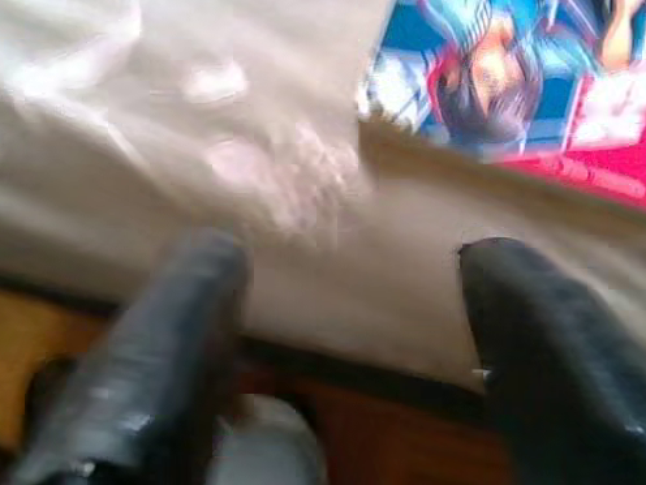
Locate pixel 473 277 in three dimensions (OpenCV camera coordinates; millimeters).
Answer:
(27, 6, 96)

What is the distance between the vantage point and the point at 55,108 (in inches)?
10.25

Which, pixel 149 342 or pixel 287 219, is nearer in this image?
pixel 149 342

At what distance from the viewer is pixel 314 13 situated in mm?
275

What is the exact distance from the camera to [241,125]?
26.4 cm

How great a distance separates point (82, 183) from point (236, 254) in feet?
0.710

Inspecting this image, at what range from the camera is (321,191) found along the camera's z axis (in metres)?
0.265

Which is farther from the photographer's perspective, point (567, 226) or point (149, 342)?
point (567, 226)

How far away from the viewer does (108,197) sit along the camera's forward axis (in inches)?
10.78

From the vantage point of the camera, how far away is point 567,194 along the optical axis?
262mm

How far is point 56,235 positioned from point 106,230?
30 mm

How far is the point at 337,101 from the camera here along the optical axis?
0.266 m

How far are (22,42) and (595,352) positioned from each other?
295 mm

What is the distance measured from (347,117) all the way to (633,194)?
0.147m

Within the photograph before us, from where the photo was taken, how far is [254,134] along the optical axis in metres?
0.264

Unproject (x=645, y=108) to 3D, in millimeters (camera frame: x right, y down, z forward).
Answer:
(161, -67, 260)

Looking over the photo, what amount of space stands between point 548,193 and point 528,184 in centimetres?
1.2

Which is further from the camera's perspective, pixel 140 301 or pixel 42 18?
pixel 42 18

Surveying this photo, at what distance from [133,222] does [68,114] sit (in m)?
0.064

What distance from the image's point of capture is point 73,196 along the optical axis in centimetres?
27.4

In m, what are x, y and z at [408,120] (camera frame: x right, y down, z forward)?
(0.042, -0.062, 0.263)
